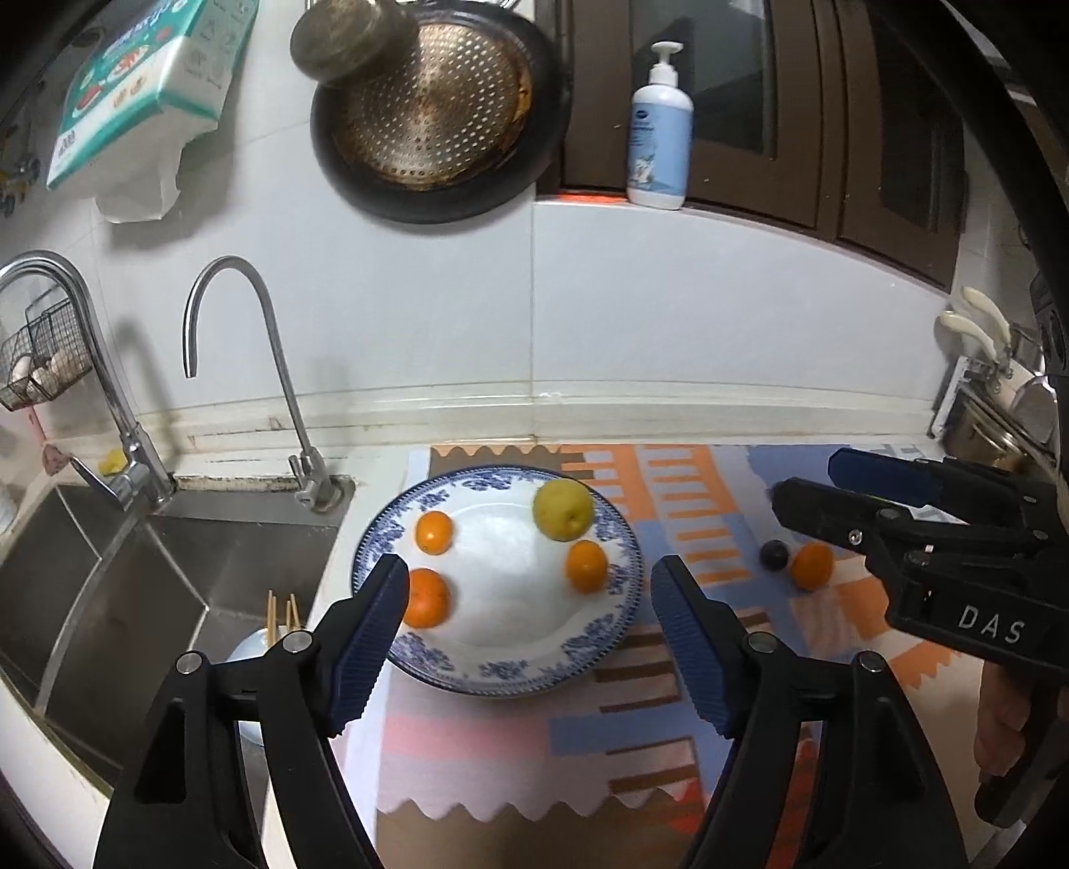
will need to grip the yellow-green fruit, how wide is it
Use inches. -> 1.9
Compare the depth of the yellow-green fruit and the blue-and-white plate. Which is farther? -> yellow-green fruit
